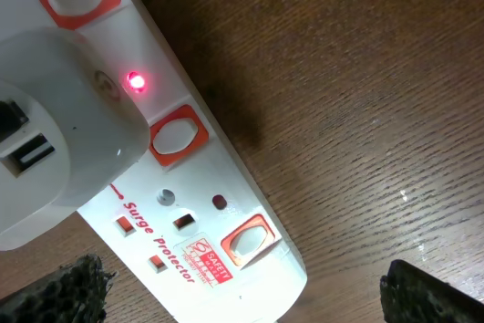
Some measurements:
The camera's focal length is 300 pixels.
If I wanted my jaws lined up with the socket seen at (194, 219), how far would I slide sideways? Roughly is fine. Spell it out.

Two centimetres left

For the white adapter seen at (32, 156), give the up-or-down offset from the gripper's boresight in the wrist image. Roughly is fine. Spell it out.

Four centimetres up

Where does the small red light seen at (136, 82) lie vertically with respect to the gripper's line of approach, according to the wrist camera? Roughly is fine. Spell it out.

Five centimetres up

In order to align with the small red light seen at (136, 82), should the arm translate left or right?

Left

The white adapter seen at (32, 156): left or right of the hand?

Left

remaining TCP advance to the socket seen at (194, 219)? Roughly is fine. Spell it out.

Three centimetres

